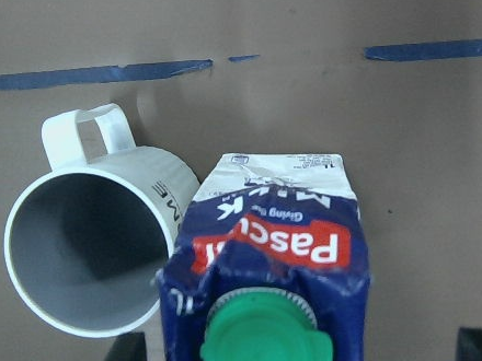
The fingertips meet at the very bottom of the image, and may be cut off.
sideways and up-down gripper shift to the cup at 91,230: 115 millimeters left, 1 millimeter up
axial distance tip to the cup at 91,230: 146 millimeters
